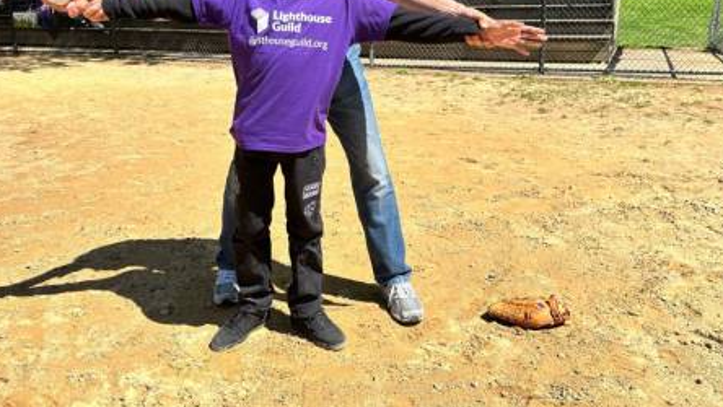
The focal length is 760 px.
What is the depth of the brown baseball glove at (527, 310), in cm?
332.2
